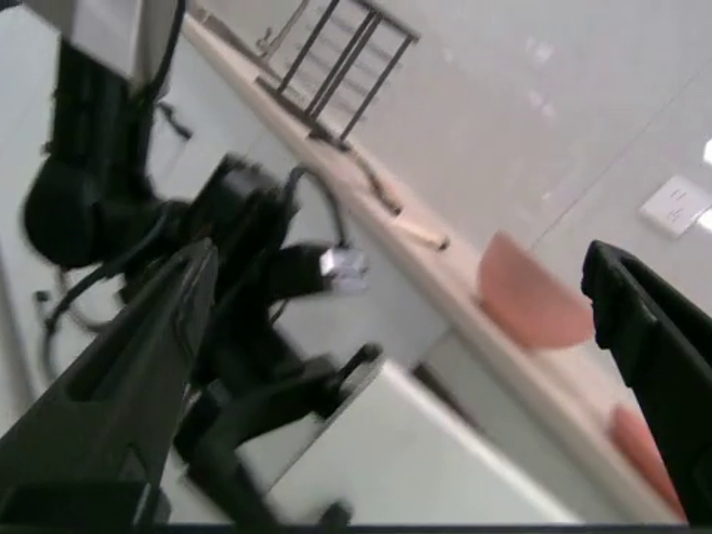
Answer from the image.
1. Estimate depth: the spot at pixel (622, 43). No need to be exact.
roughly 102 centimeters
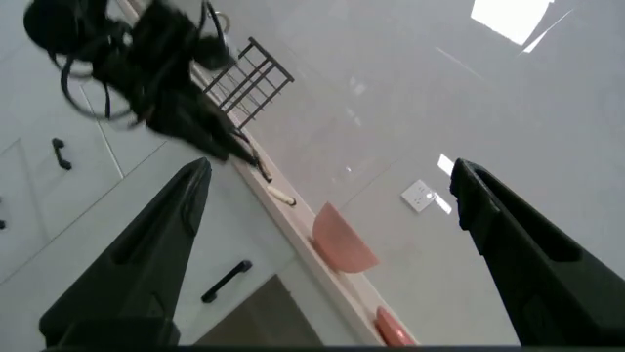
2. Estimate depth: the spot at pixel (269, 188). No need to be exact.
roughly 59 centimeters
